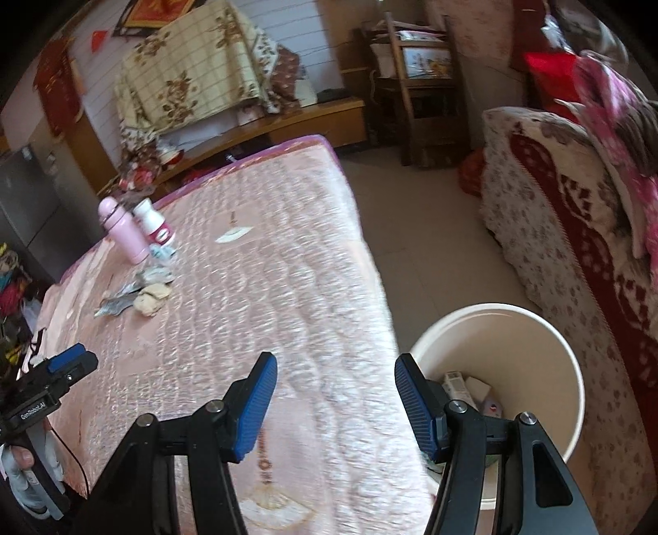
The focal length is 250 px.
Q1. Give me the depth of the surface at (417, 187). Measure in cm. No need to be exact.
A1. 113cm

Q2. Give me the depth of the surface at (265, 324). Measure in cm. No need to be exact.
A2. 26cm

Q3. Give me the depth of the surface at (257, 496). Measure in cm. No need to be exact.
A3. 15cm

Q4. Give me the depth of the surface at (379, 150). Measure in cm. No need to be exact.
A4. 148cm

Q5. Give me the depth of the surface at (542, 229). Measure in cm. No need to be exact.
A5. 47cm

